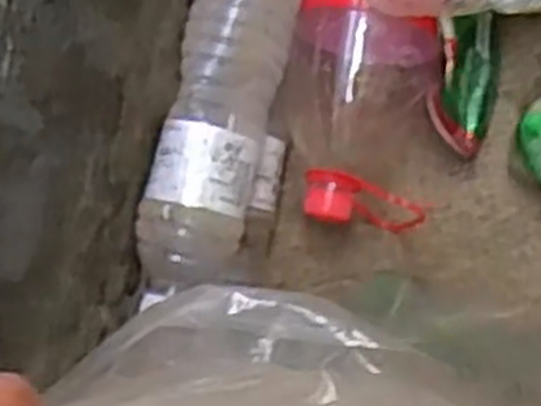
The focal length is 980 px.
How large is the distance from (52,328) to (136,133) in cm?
12.2

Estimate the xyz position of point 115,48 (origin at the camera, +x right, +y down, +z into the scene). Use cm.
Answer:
(-7.7, -7.9, 52.0)

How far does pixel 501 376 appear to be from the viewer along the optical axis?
1.798ft

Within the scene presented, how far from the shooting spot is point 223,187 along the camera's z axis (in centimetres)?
57.9

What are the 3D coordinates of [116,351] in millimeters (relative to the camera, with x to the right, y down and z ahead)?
(-58, 58, 403)

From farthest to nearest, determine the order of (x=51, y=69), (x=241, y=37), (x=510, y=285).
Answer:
(x=510, y=285)
(x=241, y=37)
(x=51, y=69)

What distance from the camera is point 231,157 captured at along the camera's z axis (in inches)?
22.84

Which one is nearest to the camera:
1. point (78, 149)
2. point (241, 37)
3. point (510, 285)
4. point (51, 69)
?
point (51, 69)

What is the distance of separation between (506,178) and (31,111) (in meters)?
0.343

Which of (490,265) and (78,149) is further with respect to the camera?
(490,265)

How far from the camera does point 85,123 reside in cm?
50.1

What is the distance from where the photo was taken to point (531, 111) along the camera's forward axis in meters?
0.644

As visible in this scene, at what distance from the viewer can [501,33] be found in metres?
0.680

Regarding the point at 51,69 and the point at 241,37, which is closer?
the point at 51,69

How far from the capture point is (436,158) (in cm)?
67.8

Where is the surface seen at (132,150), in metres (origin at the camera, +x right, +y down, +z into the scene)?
(-0.076, -0.030, 0.576)

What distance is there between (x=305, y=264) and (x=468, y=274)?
0.113m

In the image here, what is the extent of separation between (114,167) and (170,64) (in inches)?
3.16

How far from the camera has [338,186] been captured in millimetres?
627

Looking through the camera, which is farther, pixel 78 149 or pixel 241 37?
pixel 241 37

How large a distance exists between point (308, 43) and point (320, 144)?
6.4cm

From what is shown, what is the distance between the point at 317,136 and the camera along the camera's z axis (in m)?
0.627
